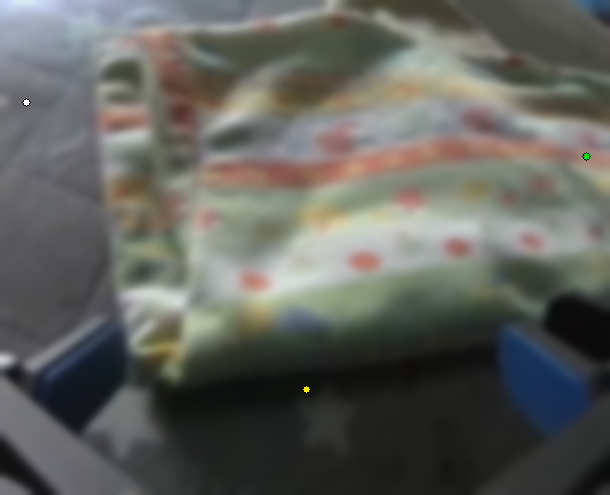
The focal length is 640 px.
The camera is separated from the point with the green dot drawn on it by 11.1 inches.
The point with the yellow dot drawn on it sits 7.5 inches from the camera.
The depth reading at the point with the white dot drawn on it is 9.0 inches.
